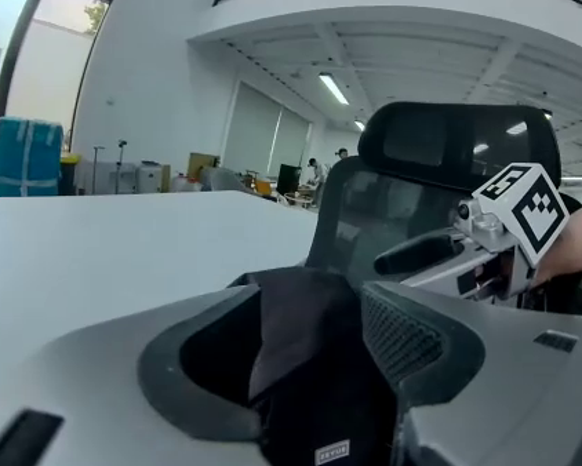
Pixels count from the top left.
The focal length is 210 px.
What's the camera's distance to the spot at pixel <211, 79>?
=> 2.55m
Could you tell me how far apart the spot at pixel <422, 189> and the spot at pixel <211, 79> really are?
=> 3.48m
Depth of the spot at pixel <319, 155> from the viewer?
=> 4.71m
